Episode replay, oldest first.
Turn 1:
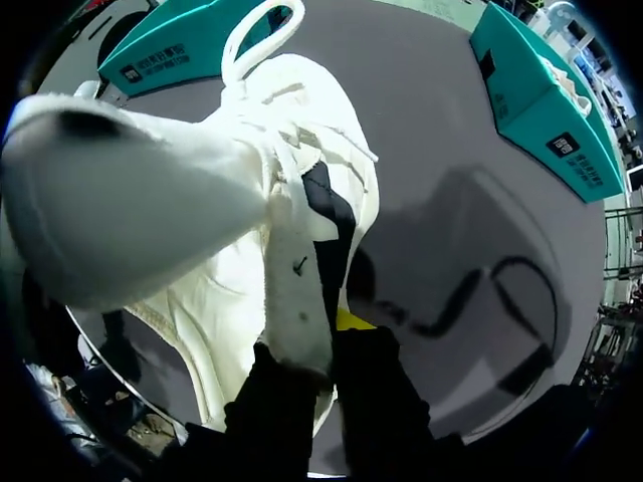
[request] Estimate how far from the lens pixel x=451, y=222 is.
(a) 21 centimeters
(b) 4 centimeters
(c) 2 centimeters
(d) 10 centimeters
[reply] (a)
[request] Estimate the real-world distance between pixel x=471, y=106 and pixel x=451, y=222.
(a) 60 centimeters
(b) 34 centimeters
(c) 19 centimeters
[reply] (c)
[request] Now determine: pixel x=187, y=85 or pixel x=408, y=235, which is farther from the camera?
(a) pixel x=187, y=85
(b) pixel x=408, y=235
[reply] (a)
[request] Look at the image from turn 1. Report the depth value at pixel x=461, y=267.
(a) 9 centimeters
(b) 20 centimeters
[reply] (b)
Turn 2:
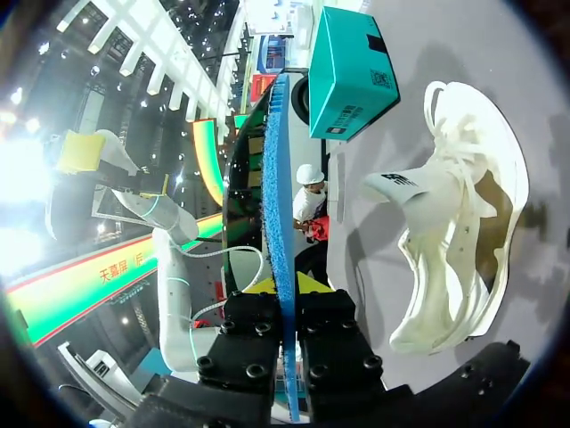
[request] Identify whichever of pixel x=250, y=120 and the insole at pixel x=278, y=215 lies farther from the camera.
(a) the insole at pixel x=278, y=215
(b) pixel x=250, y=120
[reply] (b)
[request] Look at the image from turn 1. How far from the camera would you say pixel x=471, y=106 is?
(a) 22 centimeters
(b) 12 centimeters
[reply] (a)
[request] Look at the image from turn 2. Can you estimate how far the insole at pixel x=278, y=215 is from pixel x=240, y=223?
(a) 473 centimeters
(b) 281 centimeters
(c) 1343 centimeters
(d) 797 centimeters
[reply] (b)
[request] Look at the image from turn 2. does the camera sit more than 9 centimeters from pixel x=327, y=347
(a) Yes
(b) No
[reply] (b)
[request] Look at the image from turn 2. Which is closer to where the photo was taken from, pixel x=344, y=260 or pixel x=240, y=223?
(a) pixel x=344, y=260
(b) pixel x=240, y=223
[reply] (a)
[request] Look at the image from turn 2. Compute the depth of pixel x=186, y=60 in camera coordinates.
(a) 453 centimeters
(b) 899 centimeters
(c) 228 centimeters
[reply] (a)
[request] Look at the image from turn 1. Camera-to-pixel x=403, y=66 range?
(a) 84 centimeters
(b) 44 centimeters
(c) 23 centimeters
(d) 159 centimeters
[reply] (c)
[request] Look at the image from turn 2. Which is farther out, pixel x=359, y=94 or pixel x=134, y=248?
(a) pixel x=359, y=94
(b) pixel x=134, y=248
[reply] (b)
